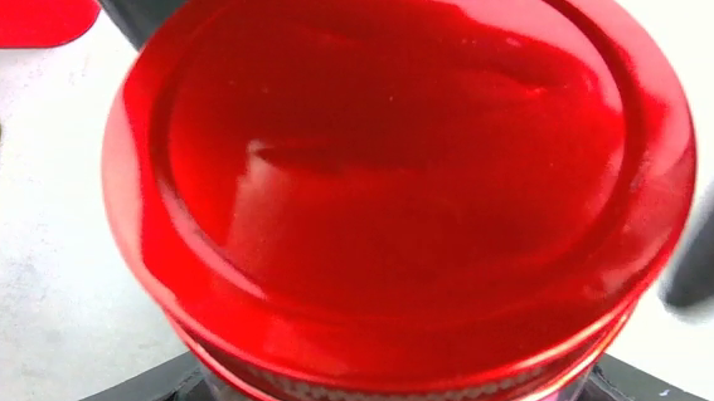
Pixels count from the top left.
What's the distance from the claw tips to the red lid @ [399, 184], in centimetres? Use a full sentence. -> From the end effector fingertips to the red lid @ [399, 184] it is 10.1 cm.
